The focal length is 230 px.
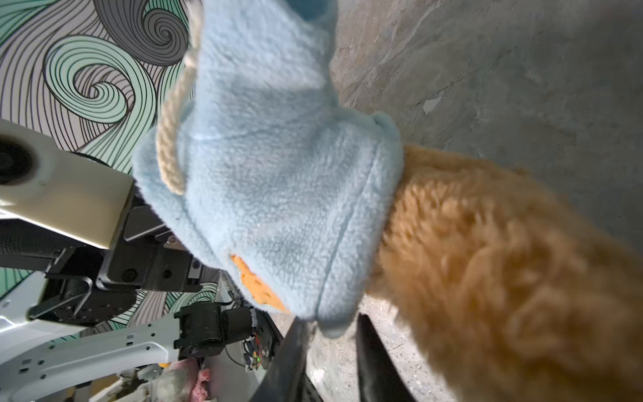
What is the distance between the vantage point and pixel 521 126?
0.187 metres

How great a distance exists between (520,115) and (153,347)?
1.851 feet

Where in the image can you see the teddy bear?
[504,261]

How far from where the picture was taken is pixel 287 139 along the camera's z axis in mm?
69

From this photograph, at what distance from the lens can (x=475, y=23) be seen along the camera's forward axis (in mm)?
223

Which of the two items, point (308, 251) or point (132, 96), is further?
point (132, 96)

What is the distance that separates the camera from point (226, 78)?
61mm

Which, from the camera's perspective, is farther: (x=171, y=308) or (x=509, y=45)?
(x=171, y=308)

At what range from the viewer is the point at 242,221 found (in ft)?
0.240

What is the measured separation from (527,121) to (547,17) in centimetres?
8.0

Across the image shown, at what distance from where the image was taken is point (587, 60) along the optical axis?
0.162 metres

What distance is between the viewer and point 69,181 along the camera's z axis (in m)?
0.132

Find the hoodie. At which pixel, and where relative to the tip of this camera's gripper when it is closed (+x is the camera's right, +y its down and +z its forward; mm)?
(278, 191), offset (-16, -52, -23)

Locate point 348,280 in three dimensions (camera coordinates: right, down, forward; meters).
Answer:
(0.006, 0.026, 0.077)

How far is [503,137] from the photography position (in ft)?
0.644

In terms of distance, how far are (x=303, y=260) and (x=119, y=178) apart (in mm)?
158

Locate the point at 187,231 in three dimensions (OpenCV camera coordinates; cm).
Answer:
(-5.5, 1.2, 8.6)

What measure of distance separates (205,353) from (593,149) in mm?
571

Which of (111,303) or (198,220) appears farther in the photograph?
(111,303)
